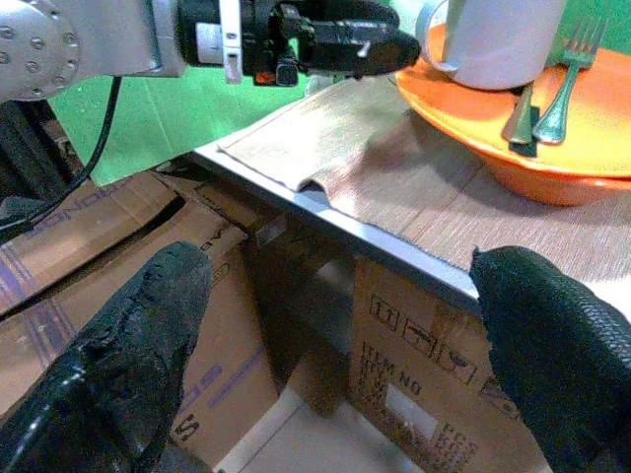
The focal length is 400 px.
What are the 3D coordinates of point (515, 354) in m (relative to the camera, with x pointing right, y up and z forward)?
(0.042, -0.025, 0.084)

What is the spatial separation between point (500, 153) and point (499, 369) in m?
0.16

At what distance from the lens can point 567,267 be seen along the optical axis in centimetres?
24.8

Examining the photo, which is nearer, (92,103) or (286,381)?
(92,103)

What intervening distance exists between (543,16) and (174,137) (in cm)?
30.1

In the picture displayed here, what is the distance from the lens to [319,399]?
0.85m

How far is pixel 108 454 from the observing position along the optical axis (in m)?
0.06

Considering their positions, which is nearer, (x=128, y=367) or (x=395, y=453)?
(x=128, y=367)

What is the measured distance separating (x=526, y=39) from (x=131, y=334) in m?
0.31

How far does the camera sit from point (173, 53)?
21.3 cm

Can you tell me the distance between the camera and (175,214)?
57.0 cm

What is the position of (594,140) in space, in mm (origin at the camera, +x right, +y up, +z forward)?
(177, 60, 253)

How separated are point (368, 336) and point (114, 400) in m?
0.58

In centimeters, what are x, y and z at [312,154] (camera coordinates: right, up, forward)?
(-0.3, 7.1, 35.6)

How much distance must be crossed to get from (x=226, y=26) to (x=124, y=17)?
0.05 metres

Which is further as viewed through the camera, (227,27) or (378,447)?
(378,447)

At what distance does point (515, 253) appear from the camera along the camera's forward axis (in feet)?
0.29

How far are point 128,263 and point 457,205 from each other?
410 millimetres

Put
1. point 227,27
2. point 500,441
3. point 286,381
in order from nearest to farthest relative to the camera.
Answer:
point 227,27 < point 500,441 < point 286,381

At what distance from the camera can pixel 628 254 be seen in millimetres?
252

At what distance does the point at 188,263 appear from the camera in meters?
0.09

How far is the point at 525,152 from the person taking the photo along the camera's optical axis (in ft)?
0.79

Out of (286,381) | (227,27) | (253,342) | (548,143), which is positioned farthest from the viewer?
(286,381)
